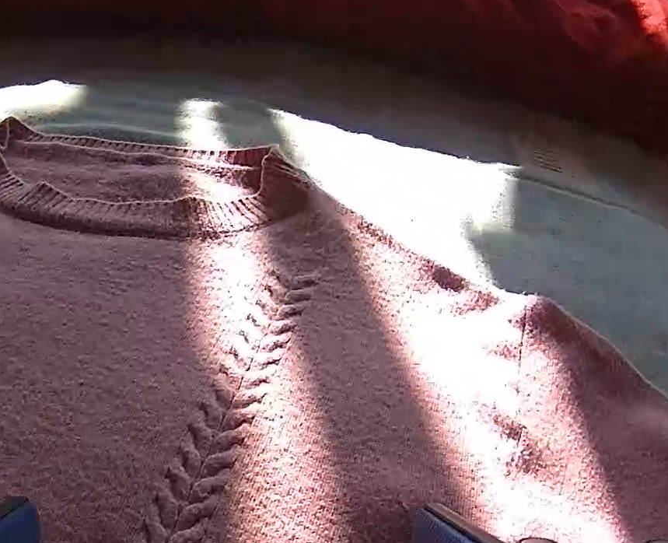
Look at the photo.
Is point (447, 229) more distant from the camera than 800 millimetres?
no
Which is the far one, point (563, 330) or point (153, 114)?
It would be point (153, 114).
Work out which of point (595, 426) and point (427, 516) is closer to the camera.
Going with point (427, 516).
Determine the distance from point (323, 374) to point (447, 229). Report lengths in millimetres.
Looks like 162 millimetres.
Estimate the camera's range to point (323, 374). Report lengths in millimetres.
Its depth is about 237 millimetres.
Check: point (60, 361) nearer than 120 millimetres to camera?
no
